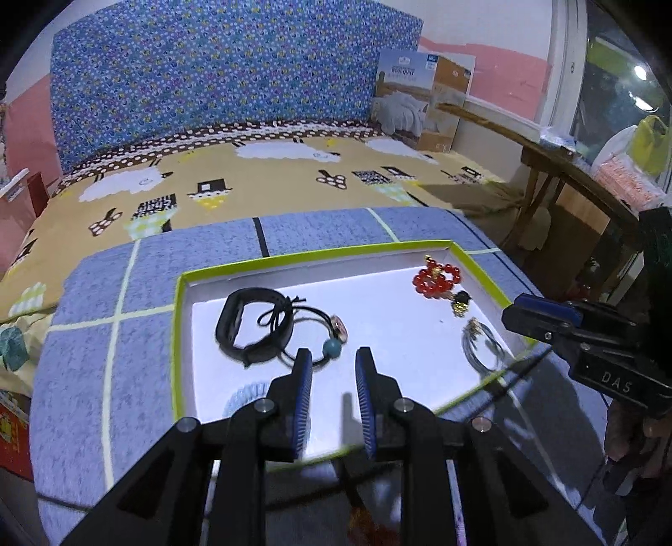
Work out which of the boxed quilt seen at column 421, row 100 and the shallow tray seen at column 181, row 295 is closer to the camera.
The shallow tray
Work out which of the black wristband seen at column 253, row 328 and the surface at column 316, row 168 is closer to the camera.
The black wristband seen at column 253, row 328
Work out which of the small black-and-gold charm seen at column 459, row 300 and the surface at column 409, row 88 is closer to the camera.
The small black-and-gold charm seen at column 459, row 300
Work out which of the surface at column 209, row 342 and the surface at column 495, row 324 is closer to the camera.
The surface at column 209, row 342
